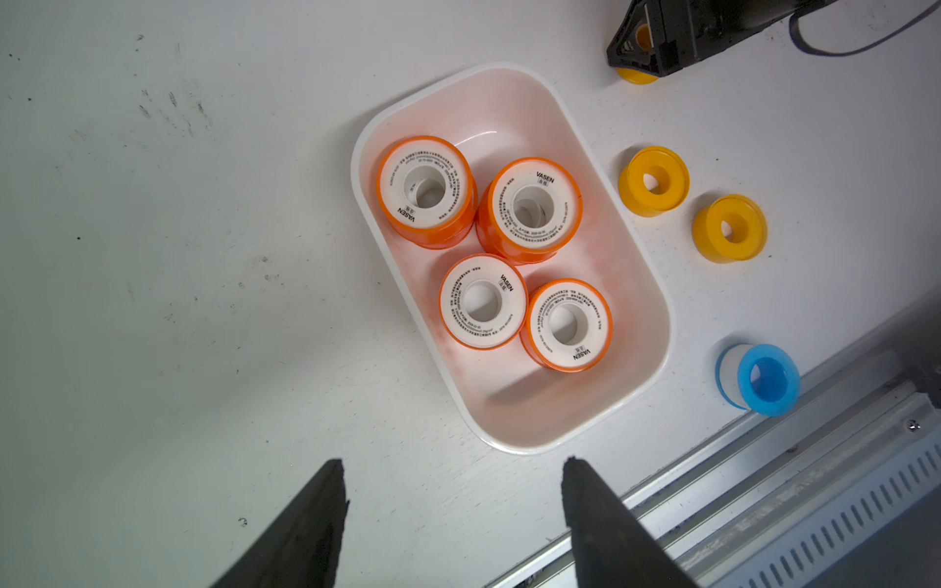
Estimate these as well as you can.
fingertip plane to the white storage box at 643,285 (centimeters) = 15.4
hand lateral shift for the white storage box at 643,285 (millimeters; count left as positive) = -130
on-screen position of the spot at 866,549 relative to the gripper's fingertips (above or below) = below
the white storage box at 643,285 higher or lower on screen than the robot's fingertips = higher
